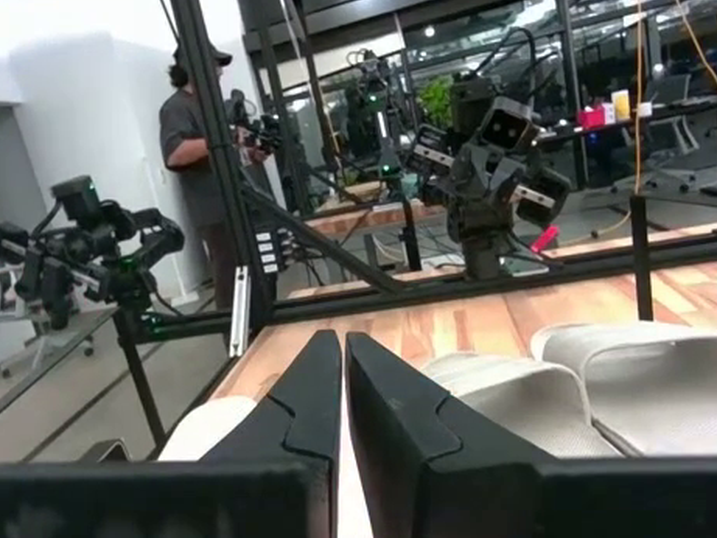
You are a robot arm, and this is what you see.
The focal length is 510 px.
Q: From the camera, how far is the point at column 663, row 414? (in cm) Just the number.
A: 31.3
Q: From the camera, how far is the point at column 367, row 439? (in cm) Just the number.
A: 8.9
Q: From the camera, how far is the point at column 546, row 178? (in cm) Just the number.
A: 60.6
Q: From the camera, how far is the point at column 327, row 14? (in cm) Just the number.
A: 424.0
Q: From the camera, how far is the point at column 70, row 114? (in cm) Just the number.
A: 406.4
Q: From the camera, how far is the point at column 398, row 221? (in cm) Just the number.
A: 180.4
